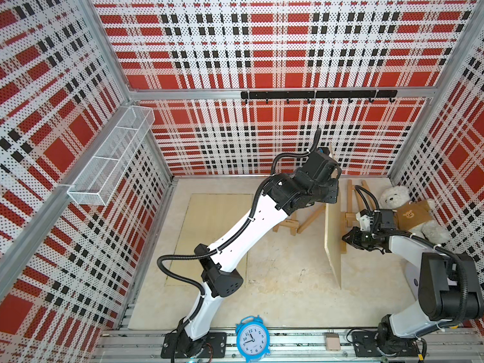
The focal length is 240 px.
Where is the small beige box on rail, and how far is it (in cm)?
(332, 341), 74.0 cm
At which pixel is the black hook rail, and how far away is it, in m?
(286, 94), 0.896 m
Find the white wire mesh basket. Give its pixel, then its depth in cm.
(96, 185), 69.2 cm
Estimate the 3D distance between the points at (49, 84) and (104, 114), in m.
0.200
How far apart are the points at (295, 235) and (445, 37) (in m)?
0.875
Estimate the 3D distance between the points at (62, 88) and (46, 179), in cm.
25.8
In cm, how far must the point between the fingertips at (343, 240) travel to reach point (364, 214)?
13.9
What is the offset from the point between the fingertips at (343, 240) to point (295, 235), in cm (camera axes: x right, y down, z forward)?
-18.6, -0.9, 6.7
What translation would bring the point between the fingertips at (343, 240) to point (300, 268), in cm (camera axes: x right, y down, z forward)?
-17.5, 10.7, -2.3
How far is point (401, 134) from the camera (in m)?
1.086
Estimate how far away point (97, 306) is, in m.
0.758
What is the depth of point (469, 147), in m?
0.793
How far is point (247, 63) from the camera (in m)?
0.841
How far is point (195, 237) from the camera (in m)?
0.986
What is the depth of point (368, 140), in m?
1.129
